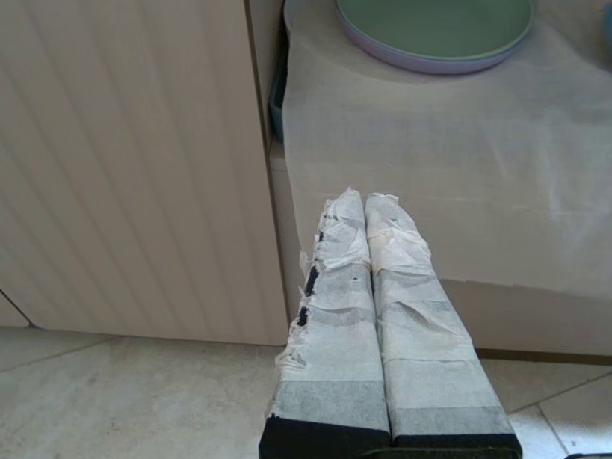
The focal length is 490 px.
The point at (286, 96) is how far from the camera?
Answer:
46 centimetres
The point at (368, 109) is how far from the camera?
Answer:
44 centimetres
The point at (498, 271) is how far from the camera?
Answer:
54 centimetres
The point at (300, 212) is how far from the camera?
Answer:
52 centimetres
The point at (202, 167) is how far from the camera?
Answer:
46 centimetres
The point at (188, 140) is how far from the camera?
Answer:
44 centimetres
